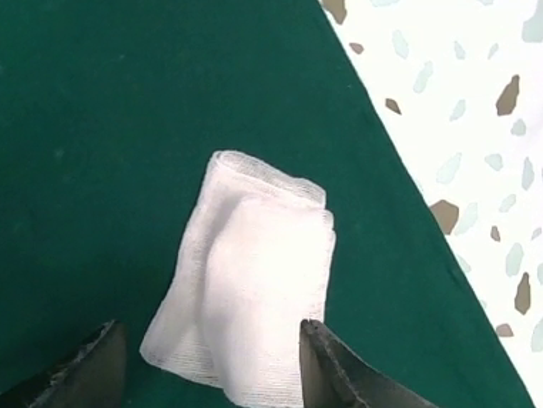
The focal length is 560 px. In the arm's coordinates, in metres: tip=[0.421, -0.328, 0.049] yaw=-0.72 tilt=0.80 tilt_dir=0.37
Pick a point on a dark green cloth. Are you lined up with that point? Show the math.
Dark green cloth: pixel (22, 67)
Where the gripper would land if lowered vertically: (177, 301)
Error right in the image ≈ -0.042 m
Error up in the image ≈ 0.068 m
Image right, in the arm's axes = (cos(yaw), sin(yaw)) = (cos(-0.72), sin(-0.72)) = (0.752, -0.659)
Image up, in the arm's axes = (-sin(yaw), cos(yaw)) = (0.659, 0.752)
Move = error right × image right + error up × image up = -0.042 × (0.752, -0.659) + 0.068 × (0.659, 0.752) = (0.013, 0.079) m
New position = tip + move = (0.421, -0.328) + (0.013, 0.079) = (0.434, -0.249) m
Distance to move = √(0.013² + 0.079²) = 0.080 m
Lined up (within 0.02 m)? 0.080 ≥ 0.02, so no
